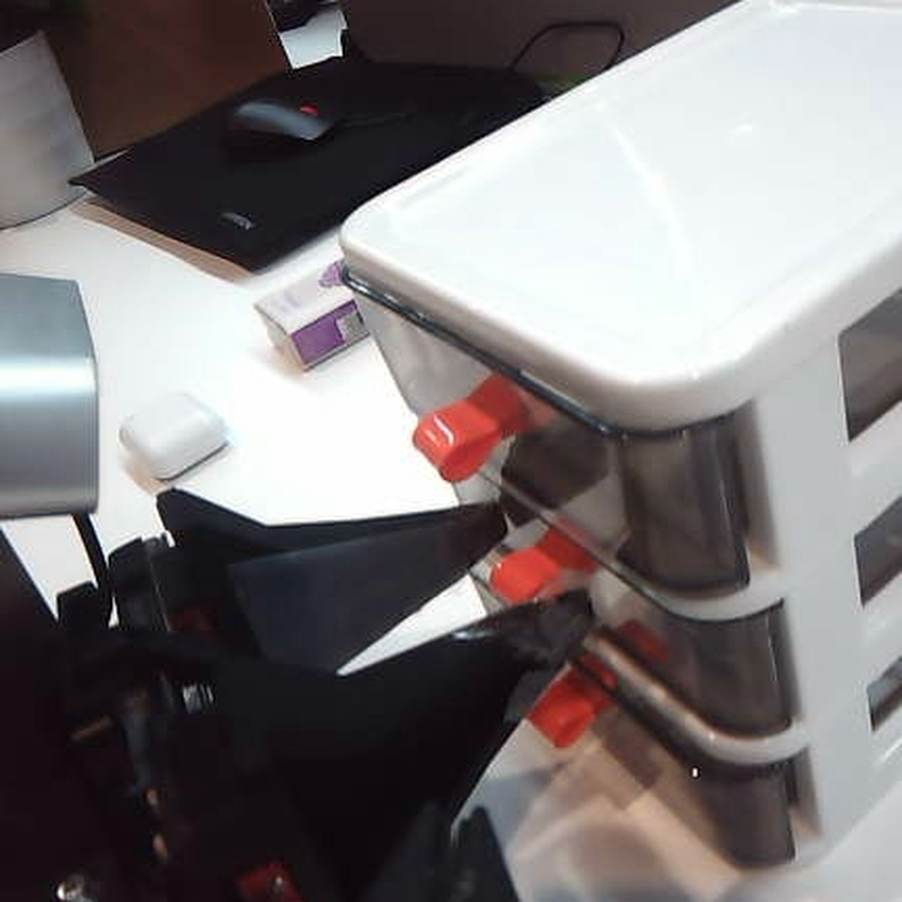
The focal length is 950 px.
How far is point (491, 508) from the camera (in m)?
0.254
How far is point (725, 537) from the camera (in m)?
0.179
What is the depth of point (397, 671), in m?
0.191
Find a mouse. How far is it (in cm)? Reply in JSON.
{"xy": [264, 124], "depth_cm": 75.0}
